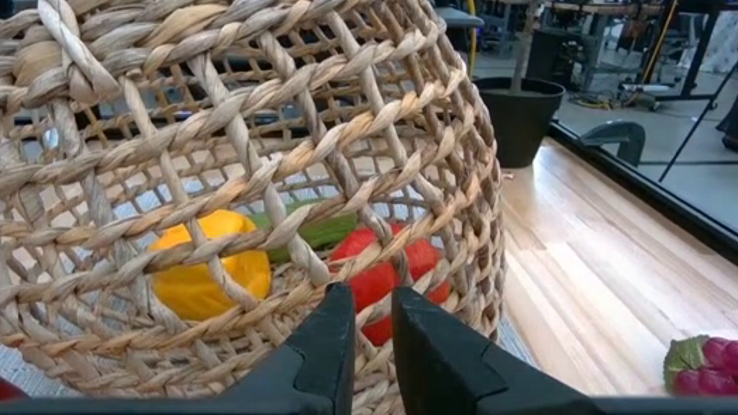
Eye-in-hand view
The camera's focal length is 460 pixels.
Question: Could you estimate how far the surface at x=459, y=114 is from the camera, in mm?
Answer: 160 mm.

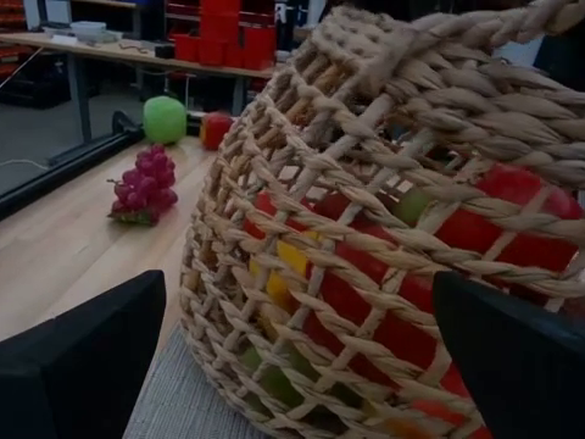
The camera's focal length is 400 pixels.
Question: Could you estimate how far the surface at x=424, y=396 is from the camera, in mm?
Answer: 139 mm.

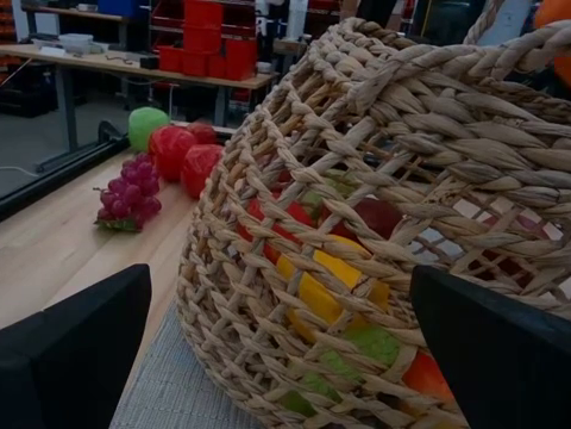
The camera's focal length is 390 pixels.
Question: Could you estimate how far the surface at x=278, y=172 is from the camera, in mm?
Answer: 180 mm.

